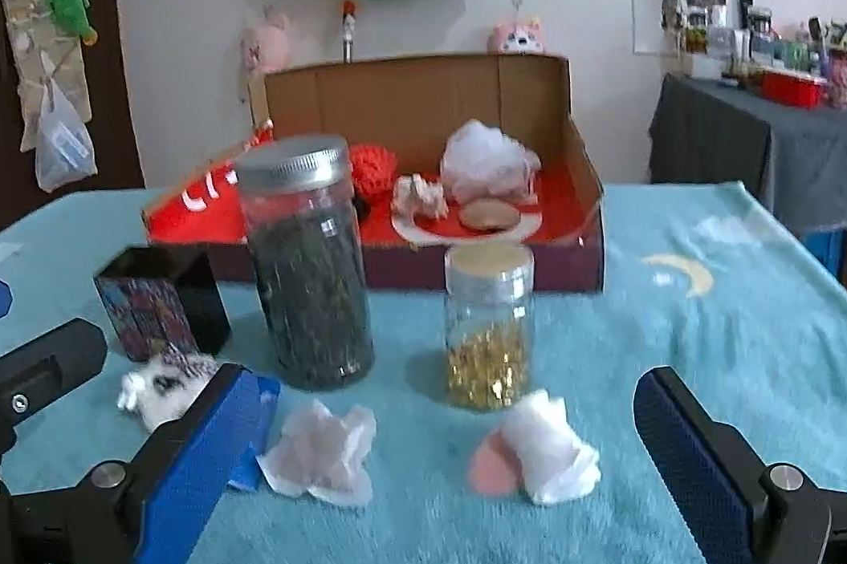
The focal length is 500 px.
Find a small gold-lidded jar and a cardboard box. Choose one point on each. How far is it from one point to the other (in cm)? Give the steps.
Small gold-lidded jar: pixel (490, 274), depth ≈ 20.9 cm
Cardboard box: pixel (405, 104), depth ≈ 54.8 cm
Difference in the image plane ≈ 17.5 cm
Depth difference = 54.8 - 20.9 = 33.9 cm
Straight-line distance = √(difference in the image plane² + depth difference²) = √(17.5² + 33.9²) = 38.2 cm
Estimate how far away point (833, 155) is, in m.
0.669
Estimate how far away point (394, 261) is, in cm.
32.9
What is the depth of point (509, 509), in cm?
17.9
